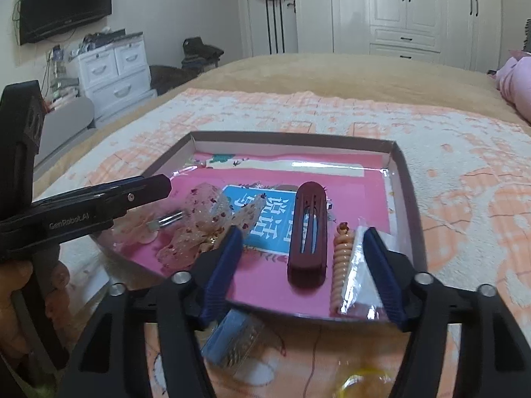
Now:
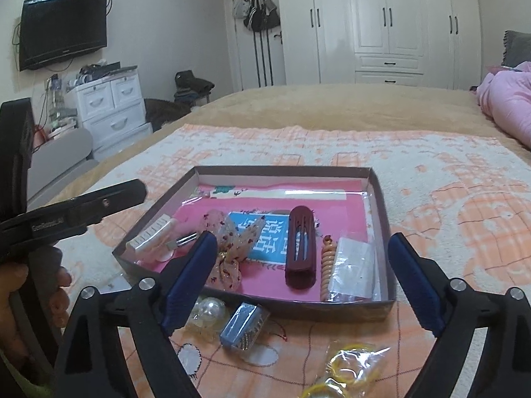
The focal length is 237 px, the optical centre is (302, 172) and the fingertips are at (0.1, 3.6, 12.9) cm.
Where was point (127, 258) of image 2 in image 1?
[105, 239]
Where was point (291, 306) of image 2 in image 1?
[294, 319]
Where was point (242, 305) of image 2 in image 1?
[230, 313]
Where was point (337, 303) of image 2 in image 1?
[352, 317]
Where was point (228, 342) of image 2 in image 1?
[211, 361]
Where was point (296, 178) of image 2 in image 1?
[306, 148]
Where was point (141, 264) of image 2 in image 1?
[120, 247]
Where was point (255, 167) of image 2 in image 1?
[259, 133]
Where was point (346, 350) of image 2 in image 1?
[358, 375]
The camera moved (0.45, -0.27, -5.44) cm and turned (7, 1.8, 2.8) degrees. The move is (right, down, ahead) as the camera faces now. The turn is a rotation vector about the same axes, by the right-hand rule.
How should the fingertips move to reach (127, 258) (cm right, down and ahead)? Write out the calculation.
In image 1: (105, 239)
Lens distortion: too large to triangulate
Depth by eye ≈ 20.8 cm
Right of the camera ≈ -20.6 cm
Down from the camera ≈ 10.1 cm
Offset = (right, down, depth) - fingertips = (-20.6, 10.1, 20.8) - (0.1, 3.6, 12.9) = (-20.7, 6.5, 7.9) cm
Between the fingers? no
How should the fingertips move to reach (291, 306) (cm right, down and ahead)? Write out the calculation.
In image 1: (294, 319)
Lens distortion: large, but it mostly cancels out here
Corrected for the turn = (294, 319) rotated by (-7, -1.8, -2.8) degrees = (294, 363)
Parallax in y = 363 - 306 = 57 px
Pixels from centre = 363 - 172 = 191 px
Depth = (focal length × move down - pixels from centre × move ahead) / parallax = (237 × (-0.27) - 191 × (-5.44)) / 57 = (-63.99 - (-1039.04)) / 57 = 975.05 / 57 = 17.1 cm
Right of the camera ≈ -0.9 cm
Down from the camera ≈ 10.9 cm
Offset = (right, down, depth) - fingertips = (-0.9, 10.9, 17.1) - (0.1, 3.6, 12.9) = (-1.0, 7.3, 4.2) cm
Between the fingers? no
